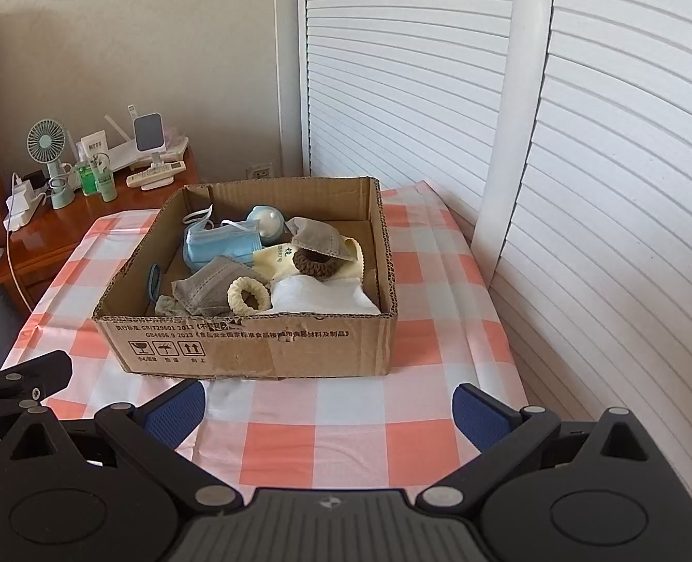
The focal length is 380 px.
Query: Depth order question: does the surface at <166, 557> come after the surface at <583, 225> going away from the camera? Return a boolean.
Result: False
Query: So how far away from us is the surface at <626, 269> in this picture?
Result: Roughly 28.8 centimetres
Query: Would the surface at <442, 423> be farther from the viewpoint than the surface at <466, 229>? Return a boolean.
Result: False
